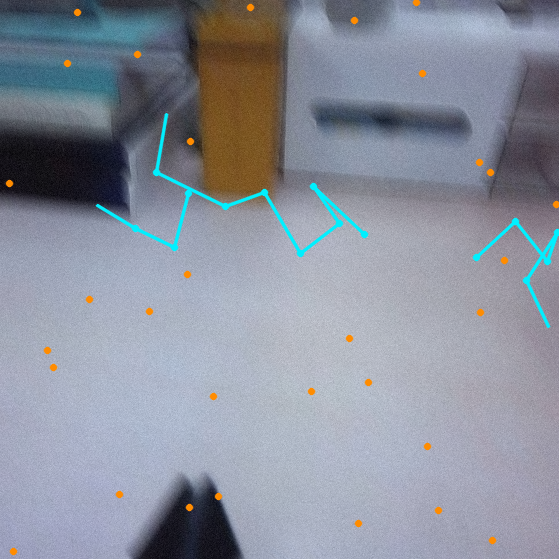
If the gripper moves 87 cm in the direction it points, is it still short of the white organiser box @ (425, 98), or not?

no

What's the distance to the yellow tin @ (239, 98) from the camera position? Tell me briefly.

39.1 cm.

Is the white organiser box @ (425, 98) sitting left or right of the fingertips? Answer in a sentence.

I'd say right.

